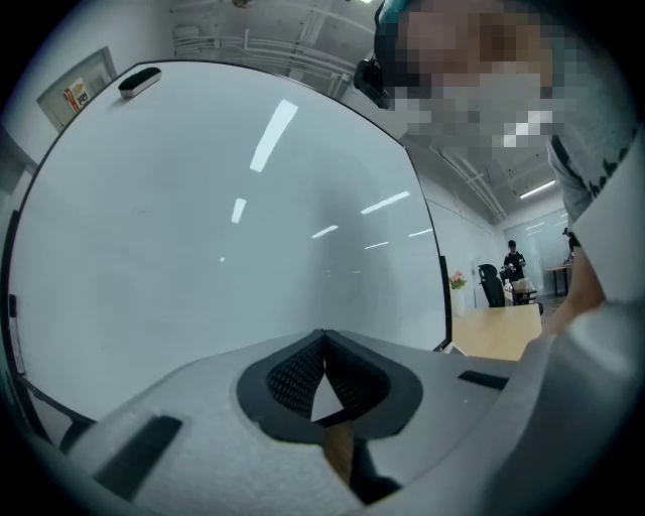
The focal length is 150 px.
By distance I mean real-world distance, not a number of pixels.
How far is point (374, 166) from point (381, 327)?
424 millimetres

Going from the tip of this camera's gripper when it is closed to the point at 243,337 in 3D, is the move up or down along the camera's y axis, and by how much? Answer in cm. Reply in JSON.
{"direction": "down", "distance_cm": 4.8}

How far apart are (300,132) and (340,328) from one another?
0.41 metres

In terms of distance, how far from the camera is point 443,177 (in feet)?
7.17

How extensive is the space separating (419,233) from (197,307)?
571mm

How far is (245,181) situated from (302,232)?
119mm

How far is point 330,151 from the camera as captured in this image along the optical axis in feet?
1.04

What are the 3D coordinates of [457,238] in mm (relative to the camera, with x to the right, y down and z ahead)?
(2081, -247, 1853)

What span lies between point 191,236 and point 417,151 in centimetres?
309.8

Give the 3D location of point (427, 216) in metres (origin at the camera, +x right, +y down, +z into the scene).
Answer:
(0.426, -0.152, 0.520)

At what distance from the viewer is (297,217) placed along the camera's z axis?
0.780 feet

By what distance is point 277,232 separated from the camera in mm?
216

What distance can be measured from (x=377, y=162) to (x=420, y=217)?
244 mm

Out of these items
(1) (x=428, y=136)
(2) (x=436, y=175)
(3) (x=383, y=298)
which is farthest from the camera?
(2) (x=436, y=175)

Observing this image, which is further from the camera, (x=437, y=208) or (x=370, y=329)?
(x=437, y=208)

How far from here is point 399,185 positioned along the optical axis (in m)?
0.45

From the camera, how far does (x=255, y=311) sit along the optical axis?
178mm

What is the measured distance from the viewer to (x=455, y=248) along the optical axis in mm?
1766

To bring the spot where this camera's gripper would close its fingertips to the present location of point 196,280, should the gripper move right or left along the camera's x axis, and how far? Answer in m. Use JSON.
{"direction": "left", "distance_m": 0.155}

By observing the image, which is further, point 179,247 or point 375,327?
point 375,327

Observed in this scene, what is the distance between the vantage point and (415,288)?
1.191ft

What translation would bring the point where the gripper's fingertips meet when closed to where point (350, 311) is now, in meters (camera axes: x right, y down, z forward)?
(0.043, 0.044, 0.136)

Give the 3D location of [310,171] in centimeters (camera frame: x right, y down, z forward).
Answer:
(-1.7, -16.0, 27.4)

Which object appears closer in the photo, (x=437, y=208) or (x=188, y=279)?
(x=188, y=279)

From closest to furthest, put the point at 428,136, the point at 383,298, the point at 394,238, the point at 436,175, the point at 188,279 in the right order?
the point at 188,279, the point at 383,298, the point at 394,238, the point at 428,136, the point at 436,175

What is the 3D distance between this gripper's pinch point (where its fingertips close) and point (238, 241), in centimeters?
15.5

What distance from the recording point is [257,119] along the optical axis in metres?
0.24
